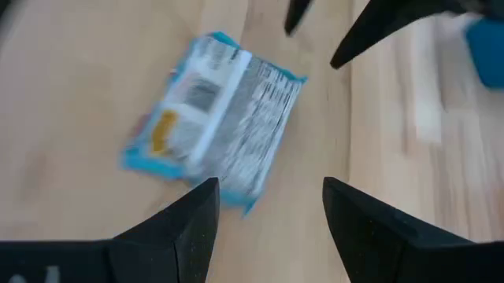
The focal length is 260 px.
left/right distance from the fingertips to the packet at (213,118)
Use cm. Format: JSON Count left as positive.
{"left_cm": 3.9}
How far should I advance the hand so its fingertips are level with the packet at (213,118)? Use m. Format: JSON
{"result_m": 0.098}
